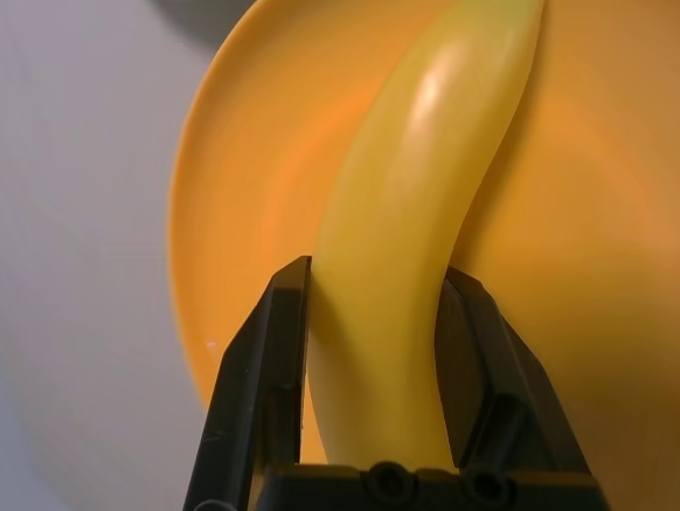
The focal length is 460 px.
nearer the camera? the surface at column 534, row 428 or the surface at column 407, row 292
The surface at column 534, row 428 is nearer.
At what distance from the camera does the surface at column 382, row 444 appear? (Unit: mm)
111 millimeters or so.
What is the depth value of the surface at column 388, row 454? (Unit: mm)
It's roughly 111 millimeters from the lens.
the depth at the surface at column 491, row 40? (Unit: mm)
Maybe 93 millimeters.
